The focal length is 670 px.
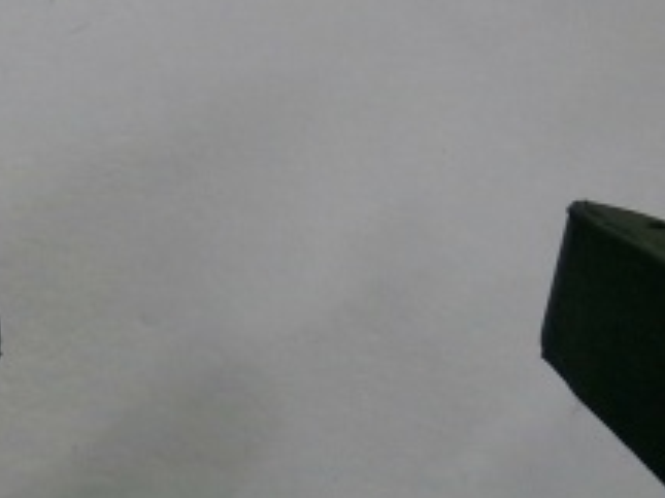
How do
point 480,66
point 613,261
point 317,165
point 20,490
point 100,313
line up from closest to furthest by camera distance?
1. point 613,261
2. point 20,490
3. point 100,313
4. point 317,165
5. point 480,66

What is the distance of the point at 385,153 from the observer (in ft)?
0.593

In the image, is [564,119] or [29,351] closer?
[29,351]

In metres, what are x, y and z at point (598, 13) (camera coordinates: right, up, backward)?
(0.078, 0.069, -0.218)

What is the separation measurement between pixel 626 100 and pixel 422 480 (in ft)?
0.409

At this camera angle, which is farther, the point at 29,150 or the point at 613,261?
the point at 29,150

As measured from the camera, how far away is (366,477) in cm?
13.7

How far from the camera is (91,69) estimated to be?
0.182 meters

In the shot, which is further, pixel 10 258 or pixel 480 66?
pixel 480 66

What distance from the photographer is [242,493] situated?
13.1cm

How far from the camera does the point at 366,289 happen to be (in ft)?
0.524

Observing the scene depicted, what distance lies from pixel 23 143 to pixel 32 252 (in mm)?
33

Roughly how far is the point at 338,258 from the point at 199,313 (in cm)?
3.6

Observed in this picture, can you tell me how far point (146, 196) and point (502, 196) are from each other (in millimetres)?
89

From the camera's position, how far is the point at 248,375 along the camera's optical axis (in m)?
0.144

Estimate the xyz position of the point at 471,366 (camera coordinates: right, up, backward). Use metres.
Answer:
(0.030, -0.026, -0.154)

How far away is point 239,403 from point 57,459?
0.040 metres

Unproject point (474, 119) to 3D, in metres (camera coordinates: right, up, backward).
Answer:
(0.037, 0.034, -0.191)

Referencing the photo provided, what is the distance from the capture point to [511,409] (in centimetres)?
15.0

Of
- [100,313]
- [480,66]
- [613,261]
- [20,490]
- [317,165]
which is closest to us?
[613,261]

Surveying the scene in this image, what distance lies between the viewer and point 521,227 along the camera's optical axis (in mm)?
175

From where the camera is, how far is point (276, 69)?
0.624ft

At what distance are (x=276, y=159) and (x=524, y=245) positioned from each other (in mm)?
65
